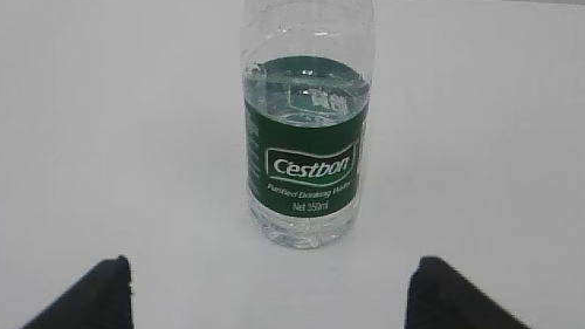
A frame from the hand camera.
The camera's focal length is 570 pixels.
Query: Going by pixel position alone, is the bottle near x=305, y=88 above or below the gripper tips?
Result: Above.
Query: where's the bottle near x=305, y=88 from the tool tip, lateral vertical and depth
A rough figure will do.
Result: 2cm right, 0cm up, 13cm forward.
